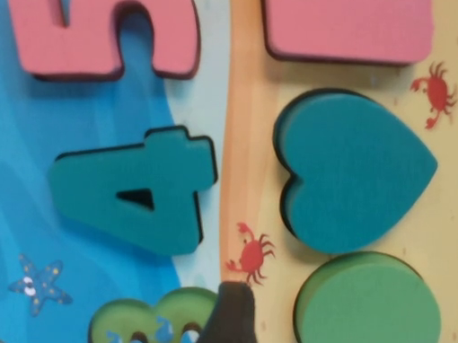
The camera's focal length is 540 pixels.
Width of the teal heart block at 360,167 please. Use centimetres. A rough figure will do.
For the teal heart block at 360,167, the width is 4 centimetres.
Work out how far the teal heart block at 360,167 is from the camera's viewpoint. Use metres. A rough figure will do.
The teal heart block at 360,167 appears at a camera distance of 0.12 metres.
